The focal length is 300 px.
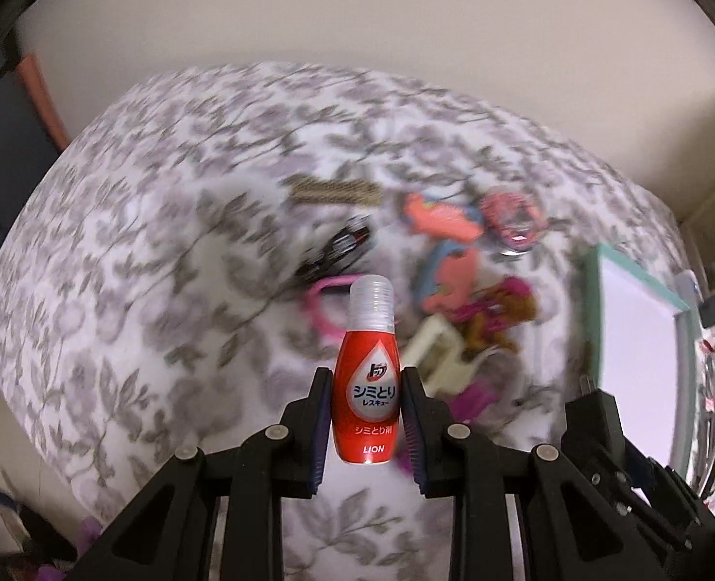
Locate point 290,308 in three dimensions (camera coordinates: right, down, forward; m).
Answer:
(-0.052, 0.014, 0.230)

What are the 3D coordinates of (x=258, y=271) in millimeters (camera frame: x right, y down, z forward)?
(-84, -16, 242)

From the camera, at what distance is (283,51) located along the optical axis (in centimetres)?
41.2

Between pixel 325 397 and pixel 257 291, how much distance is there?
15.8 cm

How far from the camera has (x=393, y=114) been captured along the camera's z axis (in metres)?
0.346

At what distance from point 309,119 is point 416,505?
1.376 ft

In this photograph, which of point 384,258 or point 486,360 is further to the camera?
point 384,258

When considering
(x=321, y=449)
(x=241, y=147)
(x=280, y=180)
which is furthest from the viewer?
(x=241, y=147)

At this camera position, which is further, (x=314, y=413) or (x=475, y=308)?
(x=475, y=308)

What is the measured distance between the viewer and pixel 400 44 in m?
0.364

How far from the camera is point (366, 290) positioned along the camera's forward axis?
12.1 centimetres

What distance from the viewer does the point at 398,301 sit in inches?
9.30

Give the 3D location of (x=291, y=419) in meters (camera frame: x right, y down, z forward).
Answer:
(-0.020, 0.039, 0.083)

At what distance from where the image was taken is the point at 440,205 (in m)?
0.255

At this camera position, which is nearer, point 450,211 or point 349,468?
point 349,468

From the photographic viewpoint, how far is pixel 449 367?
194 millimetres

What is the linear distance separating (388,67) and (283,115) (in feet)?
0.721

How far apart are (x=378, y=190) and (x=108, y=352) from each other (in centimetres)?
29.8

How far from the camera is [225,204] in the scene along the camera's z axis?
0.888 feet

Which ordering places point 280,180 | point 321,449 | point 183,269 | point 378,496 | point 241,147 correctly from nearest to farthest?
point 321,449, point 378,496, point 183,269, point 280,180, point 241,147

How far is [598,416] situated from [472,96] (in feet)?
1.570

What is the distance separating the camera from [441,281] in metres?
0.225

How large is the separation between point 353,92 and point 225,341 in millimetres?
378
